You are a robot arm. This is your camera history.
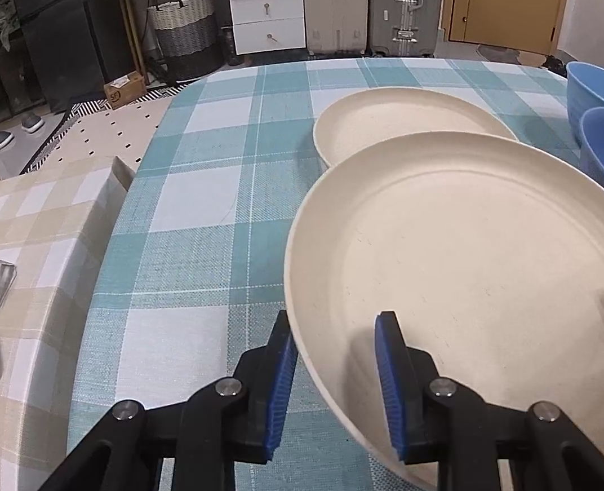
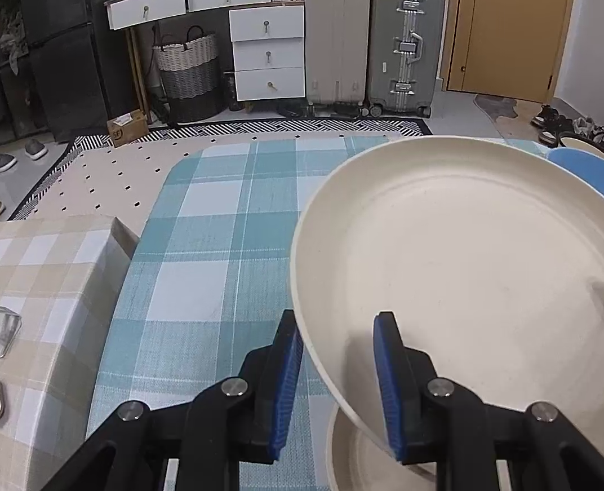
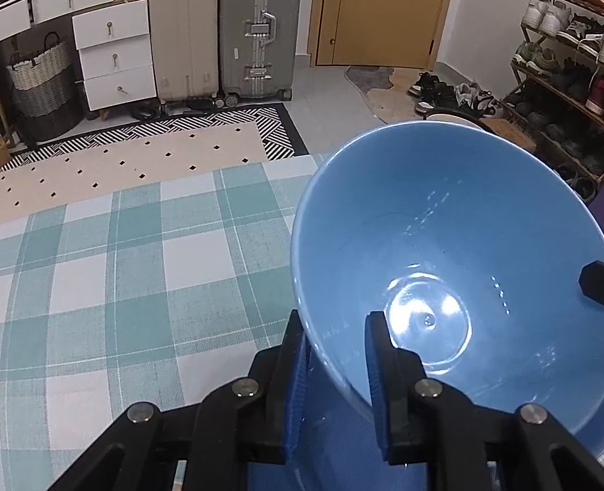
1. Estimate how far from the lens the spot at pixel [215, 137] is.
164.0 centimeters
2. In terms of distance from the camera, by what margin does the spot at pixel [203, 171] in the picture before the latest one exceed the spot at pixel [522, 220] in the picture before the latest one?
38.6 centimeters
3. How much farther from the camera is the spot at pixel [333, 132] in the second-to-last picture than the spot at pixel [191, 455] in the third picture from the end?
178.9 centimeters
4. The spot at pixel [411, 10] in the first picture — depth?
152.4 centimeters
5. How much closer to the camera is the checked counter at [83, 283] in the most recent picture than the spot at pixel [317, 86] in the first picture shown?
8.2 centimeters
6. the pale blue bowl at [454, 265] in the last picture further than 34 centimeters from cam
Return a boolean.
false
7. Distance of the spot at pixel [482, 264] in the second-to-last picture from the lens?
18.1 centimeters
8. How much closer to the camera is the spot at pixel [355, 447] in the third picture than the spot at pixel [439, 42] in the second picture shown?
129.9 centimeters
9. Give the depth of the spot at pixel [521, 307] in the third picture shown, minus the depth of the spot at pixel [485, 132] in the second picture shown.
-167.3 centimeters
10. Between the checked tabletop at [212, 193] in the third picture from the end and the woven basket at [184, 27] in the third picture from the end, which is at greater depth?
the woven basket
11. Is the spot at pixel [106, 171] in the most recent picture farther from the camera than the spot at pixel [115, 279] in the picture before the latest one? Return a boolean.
true
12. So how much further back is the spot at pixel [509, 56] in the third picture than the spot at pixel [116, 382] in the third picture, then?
156.4 centimeters
